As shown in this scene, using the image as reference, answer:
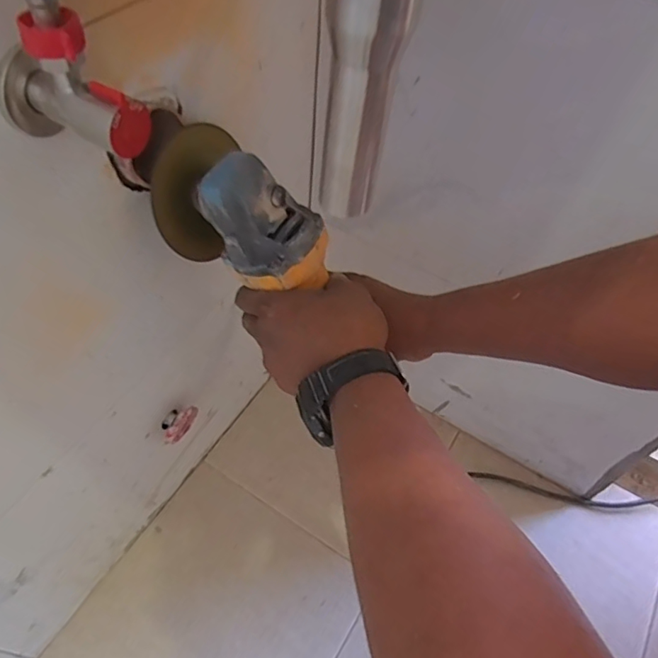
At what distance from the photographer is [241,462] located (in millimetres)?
722

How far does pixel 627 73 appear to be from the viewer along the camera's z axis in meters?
0.400

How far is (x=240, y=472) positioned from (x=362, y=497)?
0.483m

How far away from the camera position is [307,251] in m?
0.380

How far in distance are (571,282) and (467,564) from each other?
0.208m

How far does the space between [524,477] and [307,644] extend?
0.372 m

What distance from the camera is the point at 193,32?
36.2cm

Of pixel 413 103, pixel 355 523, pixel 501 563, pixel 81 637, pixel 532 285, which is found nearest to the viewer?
pixel 501 563

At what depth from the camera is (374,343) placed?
0.350 meters

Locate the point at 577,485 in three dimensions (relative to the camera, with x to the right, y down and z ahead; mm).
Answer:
(343, 218, 730)

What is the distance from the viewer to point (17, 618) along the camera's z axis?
482mm

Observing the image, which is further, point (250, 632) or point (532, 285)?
point (250, 632)

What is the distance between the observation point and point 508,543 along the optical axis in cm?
23.4

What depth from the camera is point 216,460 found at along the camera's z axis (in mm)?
720

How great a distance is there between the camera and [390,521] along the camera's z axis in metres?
0.245

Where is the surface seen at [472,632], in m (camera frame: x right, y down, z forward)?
(0.053, 0.114, 0.192)

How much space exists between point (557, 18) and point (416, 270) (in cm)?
27.3

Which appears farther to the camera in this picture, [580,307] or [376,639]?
[580,307]

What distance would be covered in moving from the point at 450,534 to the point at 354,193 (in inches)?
6.91

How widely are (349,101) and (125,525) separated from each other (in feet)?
1.815

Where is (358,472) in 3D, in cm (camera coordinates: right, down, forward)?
(1.6, 7.8, 27.8)

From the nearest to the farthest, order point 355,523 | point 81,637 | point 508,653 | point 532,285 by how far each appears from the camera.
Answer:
point 508,653 < point 355,523 < point 532,285 < point 81,637

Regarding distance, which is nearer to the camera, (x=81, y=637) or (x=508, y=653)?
(x=508, y=653)
